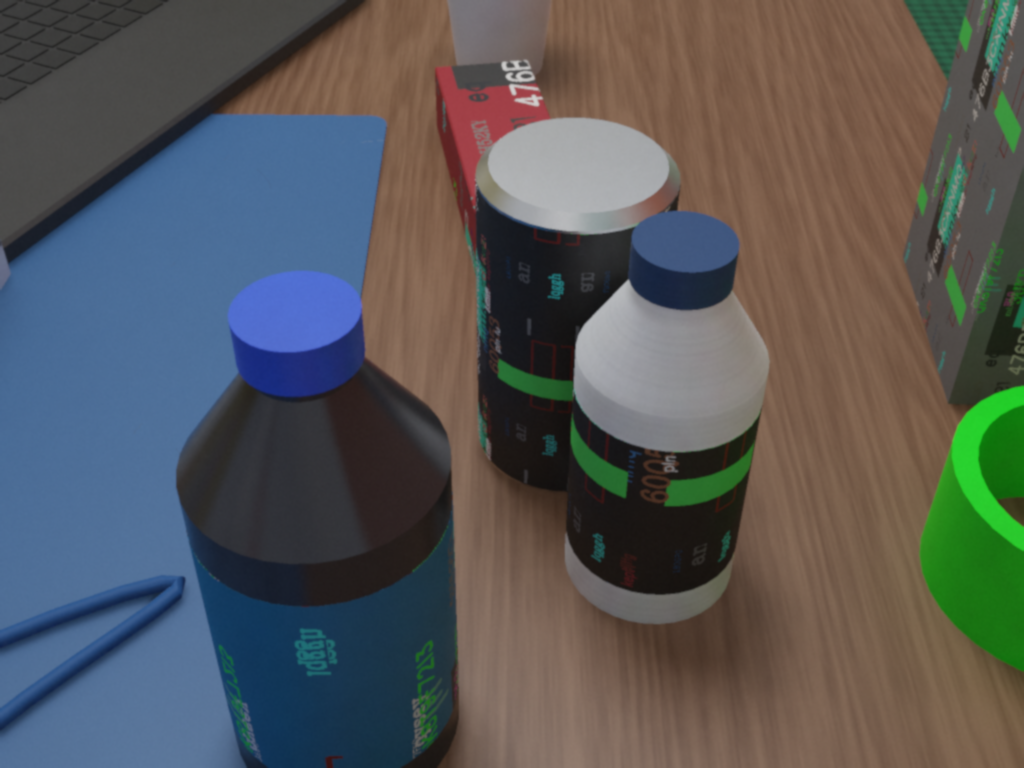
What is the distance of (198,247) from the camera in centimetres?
57.4

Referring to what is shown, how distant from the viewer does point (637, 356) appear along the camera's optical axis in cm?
35.7

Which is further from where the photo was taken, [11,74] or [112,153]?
[11,74]

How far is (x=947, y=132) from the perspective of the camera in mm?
516

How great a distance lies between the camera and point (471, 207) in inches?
21.66

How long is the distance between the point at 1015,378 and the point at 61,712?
1.195 feet

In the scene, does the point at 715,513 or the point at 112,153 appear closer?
the point at 715,513

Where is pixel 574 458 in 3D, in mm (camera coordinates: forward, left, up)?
(397, -20, -23)

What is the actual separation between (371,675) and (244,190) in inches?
13.60

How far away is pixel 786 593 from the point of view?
42.8 centimetres

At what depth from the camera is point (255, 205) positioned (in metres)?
0.60

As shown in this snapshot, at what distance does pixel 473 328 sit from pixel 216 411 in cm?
24.0

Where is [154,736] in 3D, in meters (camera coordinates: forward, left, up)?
(0.381, 0.108, -0.107)

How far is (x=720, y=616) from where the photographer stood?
420 millimetres

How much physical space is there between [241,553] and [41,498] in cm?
19.4

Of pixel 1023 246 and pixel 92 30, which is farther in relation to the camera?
pixel 92 30

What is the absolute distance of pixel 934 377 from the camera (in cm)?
51.3
